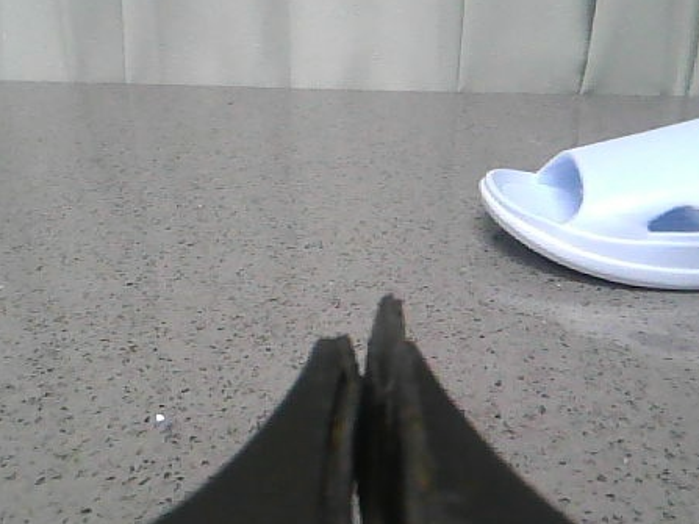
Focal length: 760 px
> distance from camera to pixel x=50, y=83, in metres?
0.743 m
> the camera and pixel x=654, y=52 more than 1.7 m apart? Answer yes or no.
no
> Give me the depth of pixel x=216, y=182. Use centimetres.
48.9 cm
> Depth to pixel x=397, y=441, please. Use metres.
0.093 m
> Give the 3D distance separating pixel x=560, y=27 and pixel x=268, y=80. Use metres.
0.279 m
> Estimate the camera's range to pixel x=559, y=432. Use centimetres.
26.0 cm
